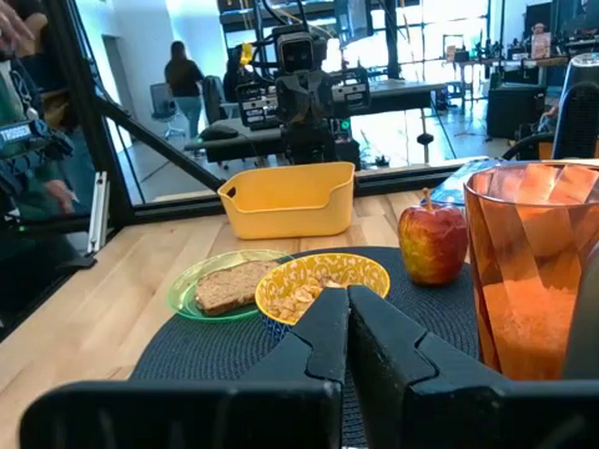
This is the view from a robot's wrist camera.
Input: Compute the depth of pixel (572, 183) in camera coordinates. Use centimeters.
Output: It's 24.4 centimeters away.
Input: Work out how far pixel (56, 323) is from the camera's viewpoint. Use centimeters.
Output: About 46.6 centimeters from the camera.
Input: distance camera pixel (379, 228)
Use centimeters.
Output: Estimated at 60.1 centimeters.
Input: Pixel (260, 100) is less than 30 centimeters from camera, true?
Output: nope
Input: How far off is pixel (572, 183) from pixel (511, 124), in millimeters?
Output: Straight line: 4948 millimeters.
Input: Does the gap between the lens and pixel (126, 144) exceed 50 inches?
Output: nope
